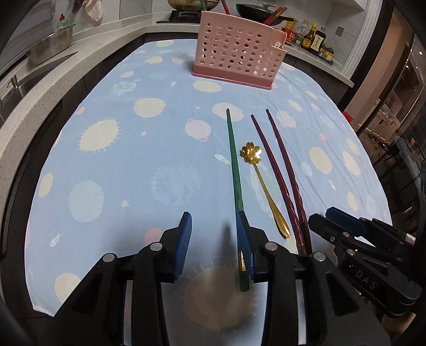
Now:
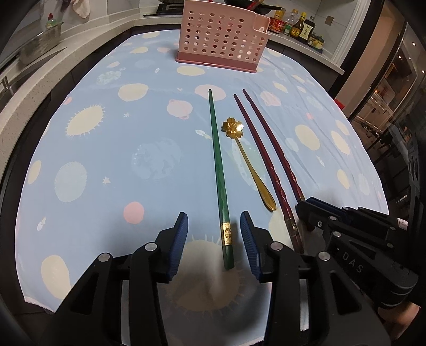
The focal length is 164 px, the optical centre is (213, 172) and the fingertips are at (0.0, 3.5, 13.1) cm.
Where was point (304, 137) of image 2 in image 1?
[317, 160]
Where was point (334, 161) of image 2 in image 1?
[344, 184]
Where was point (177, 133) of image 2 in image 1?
[196, 157]
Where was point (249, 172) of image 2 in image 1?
[266, 199]
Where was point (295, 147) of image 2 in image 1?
[308, 171]
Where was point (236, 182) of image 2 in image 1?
[254, 210]
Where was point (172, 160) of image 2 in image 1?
[192, 186]
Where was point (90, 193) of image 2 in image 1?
[108, 216]
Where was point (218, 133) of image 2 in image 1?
[237, 158]
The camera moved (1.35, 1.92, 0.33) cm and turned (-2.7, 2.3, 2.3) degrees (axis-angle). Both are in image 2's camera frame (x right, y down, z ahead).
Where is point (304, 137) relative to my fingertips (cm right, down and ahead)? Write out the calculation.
In image 1: (317, 160)
Lens distortion: too large to triangulate
Depth by eye ≈ 22.5 cm
Right of the camera ≈ 14.2 cm
Down from the camera ≈ -5.5 cm
Offset = (right, down, depth) − fingertips = (14.2, -5.5, 22.5) − (0.0, 3.5, 13.1) = (14.2, -9.0, 9.4) cm
Between the fingers? no
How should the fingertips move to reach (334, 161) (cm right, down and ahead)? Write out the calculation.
In image 1: (344, 184)
Lens distortion: too large to triangulate
Depth by eye ≈ 21.4 cm
Right of the camera ≈ 19.6 cm
Down from the camera ≈ -1.8 cm
Offset = (right, down, depth) − fingertips = (19.6, -1.8, 21.4) − (0.0, 3.5, 13.1) = (19.6, -5.3, 8.3) cm
Between the fingers? no
